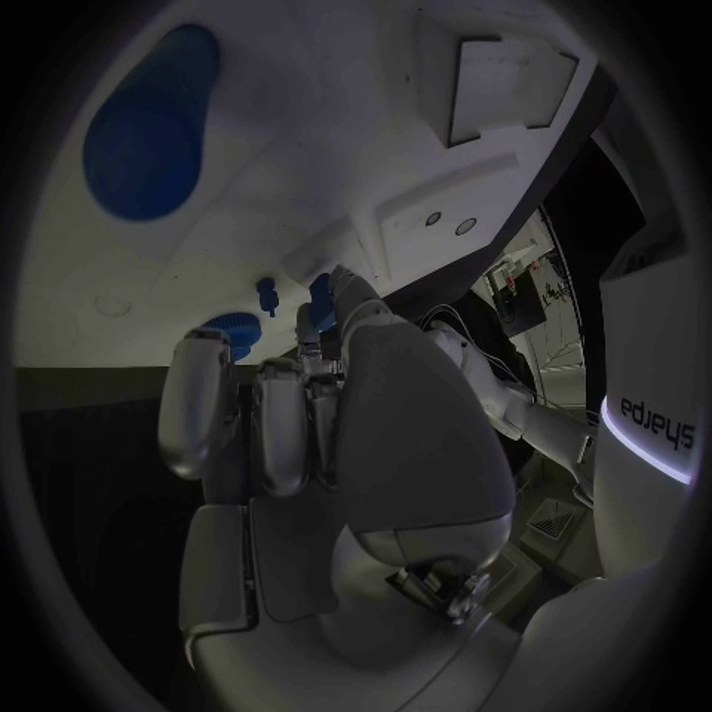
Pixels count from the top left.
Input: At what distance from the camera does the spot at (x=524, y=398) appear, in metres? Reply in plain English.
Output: 0.399 m, roughly.
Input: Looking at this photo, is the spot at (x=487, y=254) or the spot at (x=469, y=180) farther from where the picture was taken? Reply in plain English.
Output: It's the spot at (x=487, y=254).
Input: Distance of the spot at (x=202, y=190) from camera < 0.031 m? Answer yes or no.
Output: no
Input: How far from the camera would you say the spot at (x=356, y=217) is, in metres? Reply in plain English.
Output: The spot at (x=356, y=217) sits about 0.109 m away.
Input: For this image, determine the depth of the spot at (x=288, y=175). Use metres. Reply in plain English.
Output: I'd estimate 0.069 m.
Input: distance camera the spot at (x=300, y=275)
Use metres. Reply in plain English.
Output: That's 0.130 m.
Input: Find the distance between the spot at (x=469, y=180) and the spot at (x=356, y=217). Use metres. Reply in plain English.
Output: Straight line: 0.081 m.
